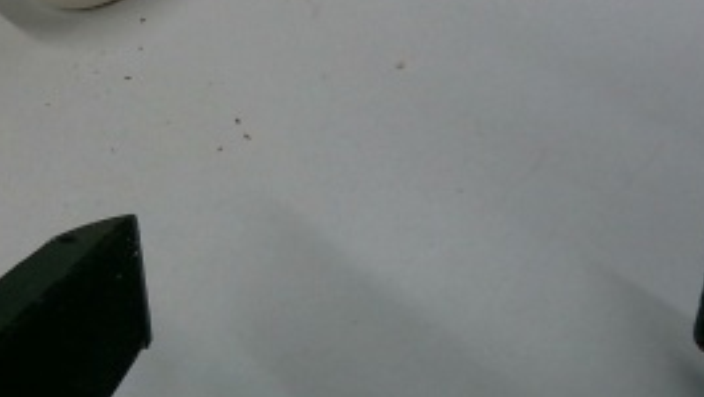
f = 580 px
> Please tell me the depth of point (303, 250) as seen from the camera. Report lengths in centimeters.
About 12.7 cm
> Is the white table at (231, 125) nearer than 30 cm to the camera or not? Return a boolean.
True
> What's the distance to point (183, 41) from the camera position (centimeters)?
About 16.7 cm
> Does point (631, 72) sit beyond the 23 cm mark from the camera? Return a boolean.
False
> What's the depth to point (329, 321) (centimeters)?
About 11.7 cm
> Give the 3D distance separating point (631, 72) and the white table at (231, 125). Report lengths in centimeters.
About 9.9 cm
